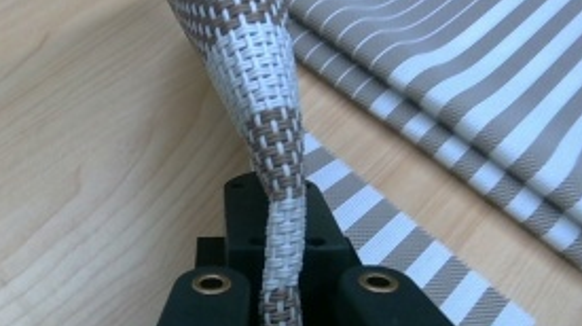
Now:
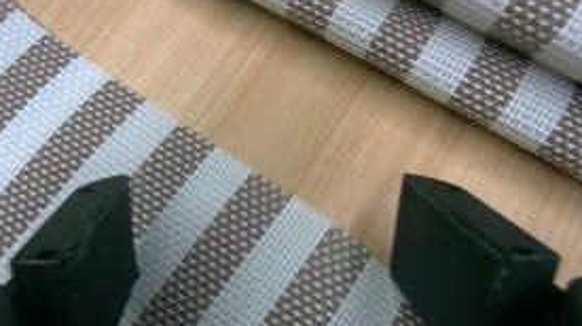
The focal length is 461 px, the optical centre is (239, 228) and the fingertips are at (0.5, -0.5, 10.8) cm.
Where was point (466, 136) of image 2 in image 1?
[493, 212]
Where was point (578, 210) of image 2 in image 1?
[539, 257]
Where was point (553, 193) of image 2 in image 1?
[529, 246]
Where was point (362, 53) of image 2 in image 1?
[449, 167]
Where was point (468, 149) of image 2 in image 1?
[493, 218]
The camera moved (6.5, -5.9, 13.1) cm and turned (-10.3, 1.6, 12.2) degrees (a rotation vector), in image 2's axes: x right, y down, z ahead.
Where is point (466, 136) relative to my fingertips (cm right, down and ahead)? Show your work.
Match in image 1: (493, 212)
Lens distortion: small
Corrected for the turn = (493, 212) rotated by (10.3, -1.6, -12.2) degrees = (466, 75)
Disparity in y = 75 − 136 = -61 px
Pixels from centre = 75 − 228 = -153 px
Depth = (focal length × move down − pixels from centre × move ahead) / disparity = (461 × (-5.9) − (-153) × 13.1) / (-61) = (-2719.9 − (-2004.3)) / (-61) = -715.6 / (-61) = 11.7 cm
Right of the camera = (x − centre x) × depth / focal length = (466 − 239) × 11.7 / 461 = 5.8 cm
Down from the camera = (y − centre y) × depth / focal length = (136 − 228) × 11.7 / 461 = -2.3 cm
From the fingertips = (right, down, depth) − fingertips = (5.8, -2.3, 11.7) − (0.5, -0.5, 10.8) = (5.3, -1.8, 0.9) cm
Between the fingers? no
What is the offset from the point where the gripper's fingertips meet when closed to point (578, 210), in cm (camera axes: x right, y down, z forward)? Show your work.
Match in image 1: (539, 257)
Lens distortion: small
Corrected for the turn = (539, 257) rotated by (10.3, -1.6, -12.2) degrees = (517, 112)
Disparity in y = 112 − 210 = -98 px
Pixels from centre = 112 − 228 = -116 px
Depth = (focal length × move down − pixels from centre × move ahead) / disparity = (461 × (-5.9) − (-116) × 13.1) / (-98) = (-2719.9 − (-1519.6)) / (-98) = -1200.3 / (-98) = 12.2 cm
Right of the camera = (x − centre x) × depth / focal length = (578 − 239) × 12.2 / 461 = 9.0 cm
Down from the camera = (y − centre y) × depth / focal length = (210 − 228) × 12.2 / 461 = -0.5 cm
From the fingertips = (right, down, depth) − fingertips = (9.0, -0.5, 12.2) − (0.5, -0.5, 10.8) = (8.5, 0.0, 1.4) cm
Between the fingers? no
